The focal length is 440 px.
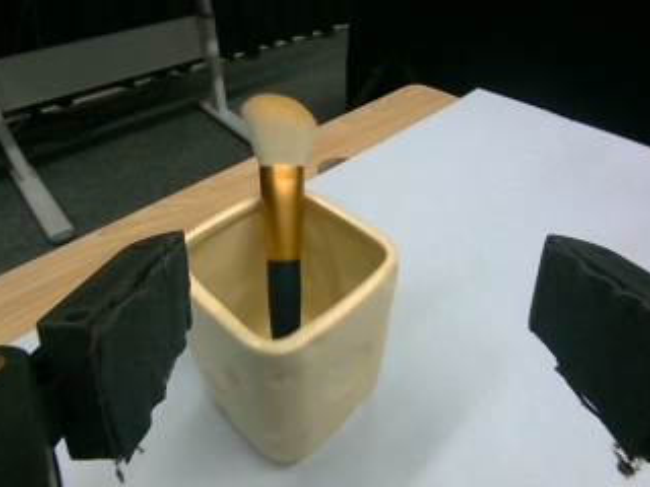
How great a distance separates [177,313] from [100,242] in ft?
1.116

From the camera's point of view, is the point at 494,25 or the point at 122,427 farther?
the point at 494,25

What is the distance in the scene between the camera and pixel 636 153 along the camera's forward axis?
1.543ft

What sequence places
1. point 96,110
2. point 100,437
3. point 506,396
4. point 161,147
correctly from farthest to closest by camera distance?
point 96,110
point 161,147
point 506,396
point 100,437

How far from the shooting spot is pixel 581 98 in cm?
94.3

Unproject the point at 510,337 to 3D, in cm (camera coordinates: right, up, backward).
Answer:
(12.4, -6.3, -29.5)

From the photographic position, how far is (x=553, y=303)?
0.093m

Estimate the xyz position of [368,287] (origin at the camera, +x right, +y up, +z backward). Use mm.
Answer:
(17, -18, -178)

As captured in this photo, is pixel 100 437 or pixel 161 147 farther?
pixel 161 147

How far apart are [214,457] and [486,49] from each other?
119.4 centimetres

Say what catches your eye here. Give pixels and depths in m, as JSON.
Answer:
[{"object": "unlabelled cup", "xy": [297, 335], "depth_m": 0.161}]

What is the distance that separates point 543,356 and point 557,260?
0.740 feet

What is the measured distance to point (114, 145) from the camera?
166.7cm

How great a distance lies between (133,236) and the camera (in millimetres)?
395

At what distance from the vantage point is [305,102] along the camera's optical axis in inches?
76.17

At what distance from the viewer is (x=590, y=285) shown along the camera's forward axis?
83mm

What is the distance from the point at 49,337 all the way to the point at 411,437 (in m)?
0.222

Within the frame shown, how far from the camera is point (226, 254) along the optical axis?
0.221m
